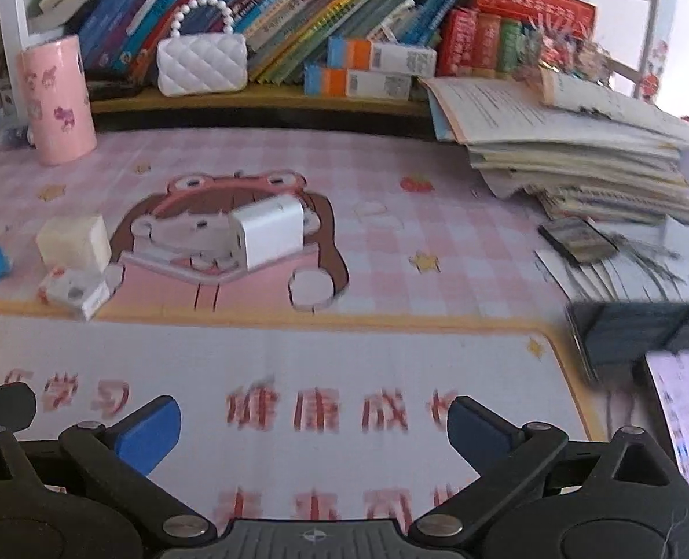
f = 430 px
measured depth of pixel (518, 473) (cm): 7.0
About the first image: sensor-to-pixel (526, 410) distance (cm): 24.0
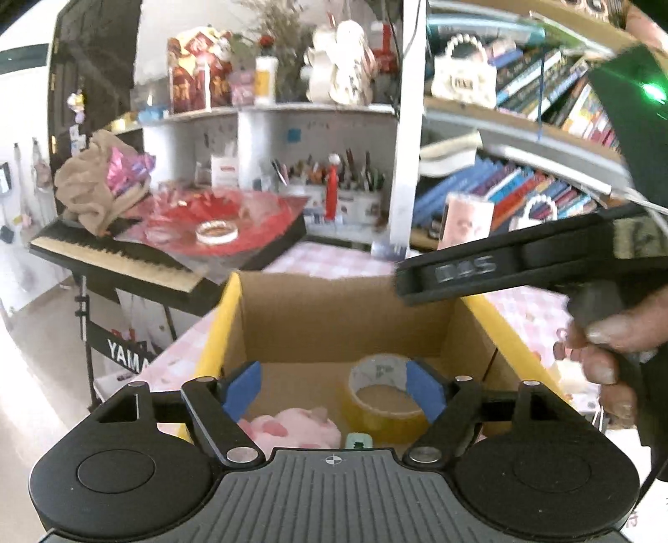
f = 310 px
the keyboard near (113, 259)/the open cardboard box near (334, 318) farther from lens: keyboard
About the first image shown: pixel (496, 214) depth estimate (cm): 42.0
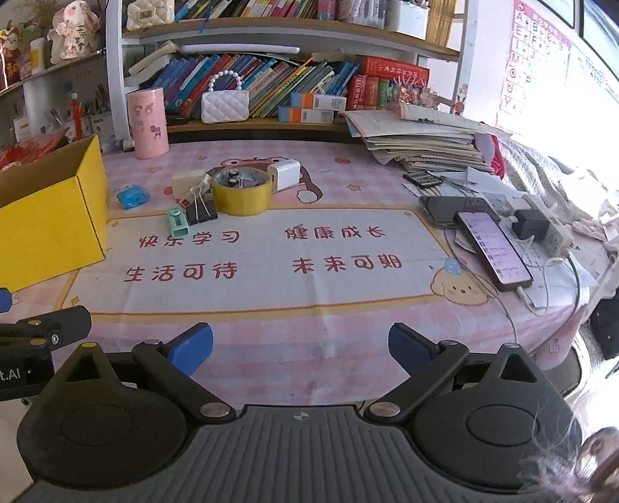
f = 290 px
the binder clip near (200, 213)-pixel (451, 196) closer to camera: binder clip near (200, 213)
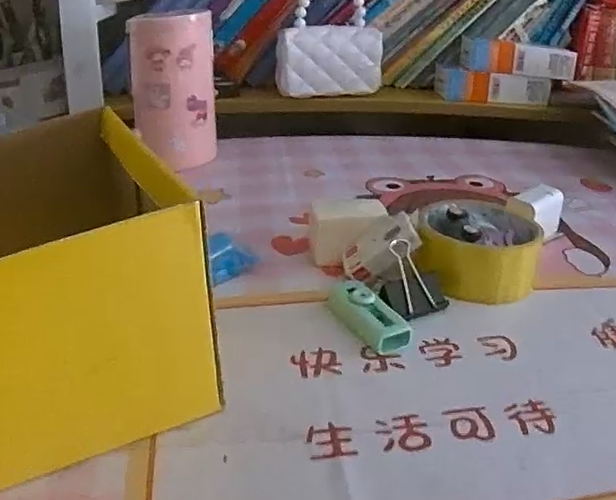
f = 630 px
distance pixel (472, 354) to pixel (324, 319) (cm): 9.5
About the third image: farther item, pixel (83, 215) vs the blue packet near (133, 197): blue packet near (133, 197)
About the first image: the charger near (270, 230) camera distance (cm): 30.6
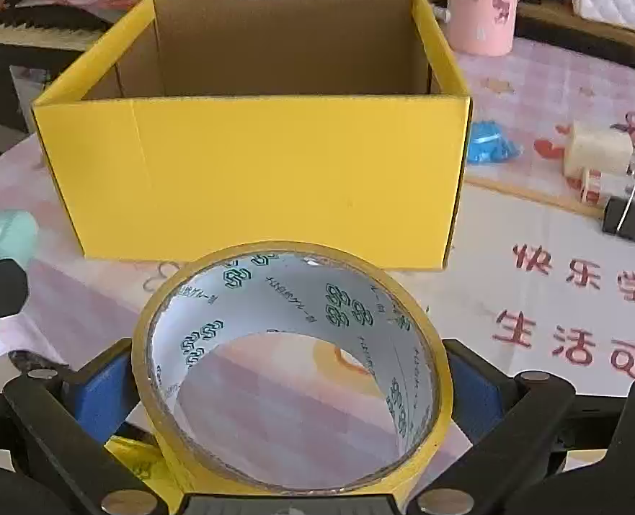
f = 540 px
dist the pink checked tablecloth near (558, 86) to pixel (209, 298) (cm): 52.8
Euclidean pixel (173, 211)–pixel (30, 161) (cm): 22.3
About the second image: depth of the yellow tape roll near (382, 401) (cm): 30.4
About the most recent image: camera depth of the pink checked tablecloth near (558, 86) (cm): 53.1
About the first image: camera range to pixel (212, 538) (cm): 5.2
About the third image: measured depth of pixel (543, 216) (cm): 38.3
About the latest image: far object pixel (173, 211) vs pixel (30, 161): pixel (30, 161)
